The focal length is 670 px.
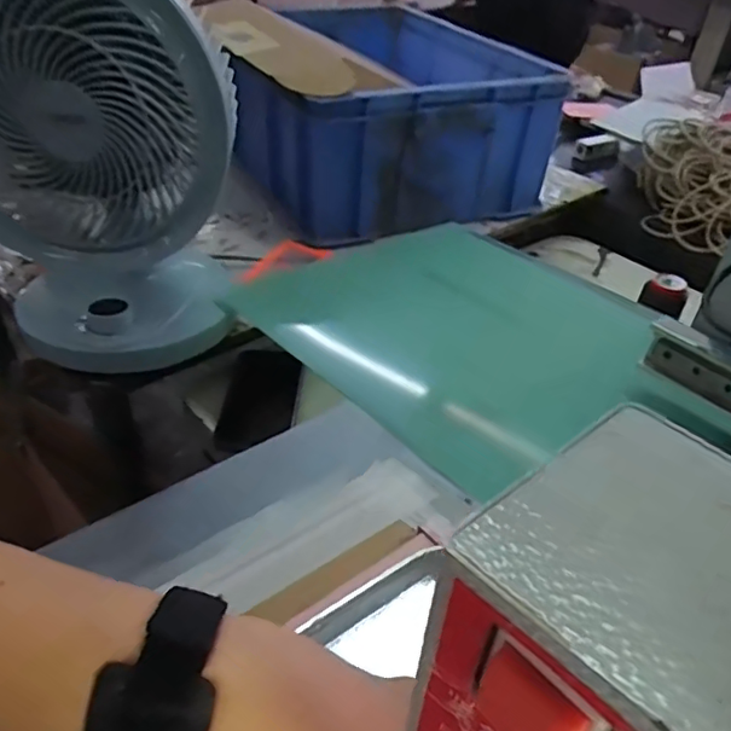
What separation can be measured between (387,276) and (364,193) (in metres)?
0.129

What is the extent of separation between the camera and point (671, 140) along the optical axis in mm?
963

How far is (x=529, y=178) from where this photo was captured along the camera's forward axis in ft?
2.848

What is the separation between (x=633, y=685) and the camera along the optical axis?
0.077 m

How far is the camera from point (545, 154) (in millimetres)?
850

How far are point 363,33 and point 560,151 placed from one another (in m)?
0.364

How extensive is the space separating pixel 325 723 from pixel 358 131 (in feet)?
2.132

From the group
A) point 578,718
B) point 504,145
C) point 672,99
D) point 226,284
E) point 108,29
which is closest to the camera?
point 578,718

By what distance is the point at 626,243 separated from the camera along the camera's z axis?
1197 mm

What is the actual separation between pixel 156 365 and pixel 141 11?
0.270 metres

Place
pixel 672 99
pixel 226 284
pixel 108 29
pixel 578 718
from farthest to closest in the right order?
pixel 672 99
pixel 226 284
pixel 108 29
pixel 578 718

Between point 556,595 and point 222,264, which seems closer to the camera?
point 556,595

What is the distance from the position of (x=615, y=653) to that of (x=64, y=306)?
614 mm

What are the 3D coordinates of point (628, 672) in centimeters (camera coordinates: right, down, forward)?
(3.2, 3.8, 7.9)

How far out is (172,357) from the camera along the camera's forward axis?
1.961 ft

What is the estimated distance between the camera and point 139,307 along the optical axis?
575 mm

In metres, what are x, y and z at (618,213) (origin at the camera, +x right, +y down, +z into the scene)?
(0.434, -0.257, 1.190)

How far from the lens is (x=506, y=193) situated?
86.7 centimetres

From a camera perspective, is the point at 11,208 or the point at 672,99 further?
the point at 672,99

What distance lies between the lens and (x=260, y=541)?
38.6cm

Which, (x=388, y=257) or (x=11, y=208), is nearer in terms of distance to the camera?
(x=11, y=208)

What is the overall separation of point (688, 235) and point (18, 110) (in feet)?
2.612

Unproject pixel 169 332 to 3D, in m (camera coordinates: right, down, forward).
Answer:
(-0.166, -0.026, 0.574)
